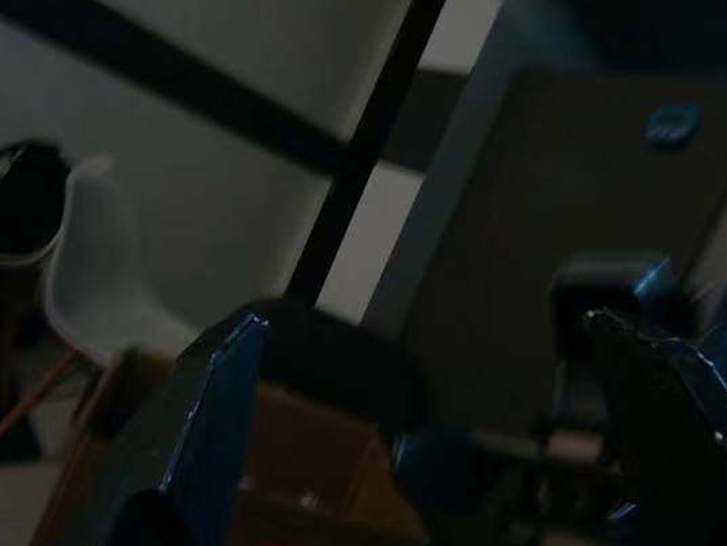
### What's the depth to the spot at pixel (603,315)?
In this image, the depth of the spot at pixel (603,315) is roughly 4.2 inches.

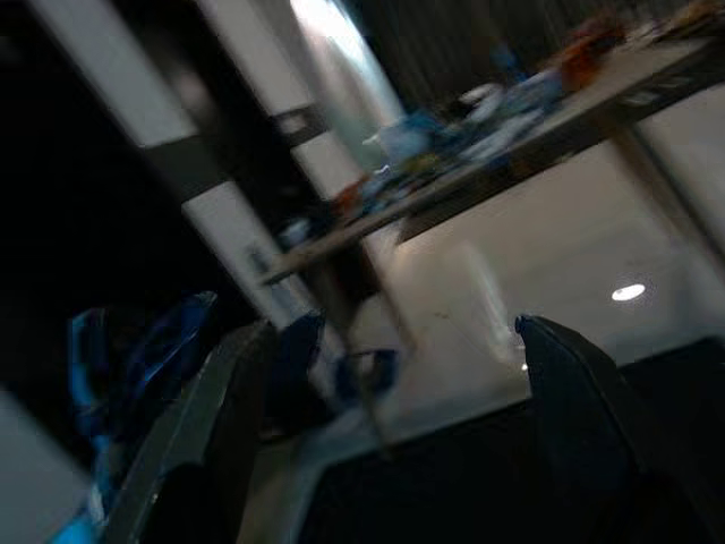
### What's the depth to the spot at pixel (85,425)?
In this image, the depth of the spot at pixel (85,425) is roughly 8.3 inches.

